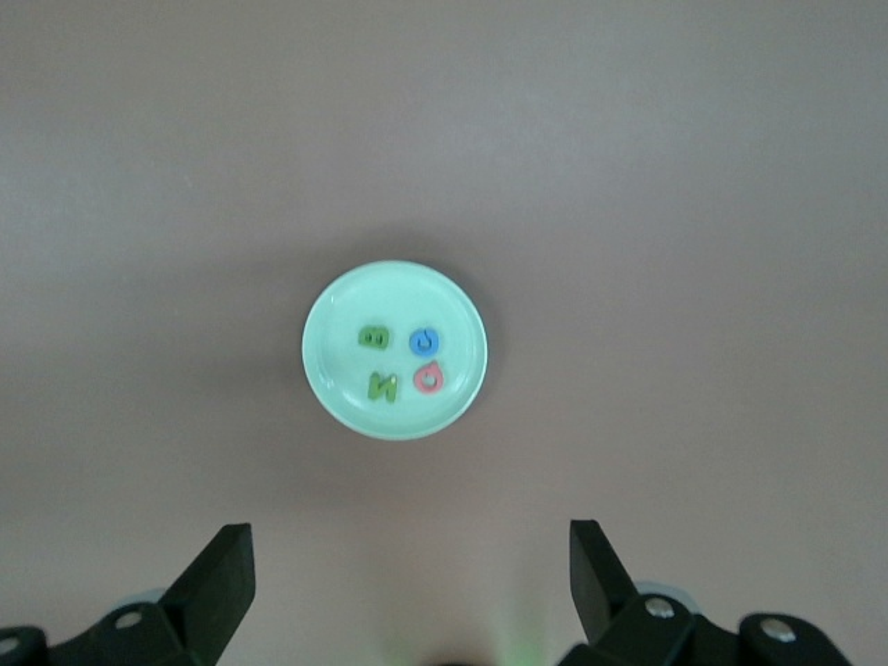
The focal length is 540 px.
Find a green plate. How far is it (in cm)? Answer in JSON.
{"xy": [393, 339], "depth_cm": 59.3}
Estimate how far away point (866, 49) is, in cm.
51.5
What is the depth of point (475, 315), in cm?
56.2
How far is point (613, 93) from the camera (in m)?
0.53
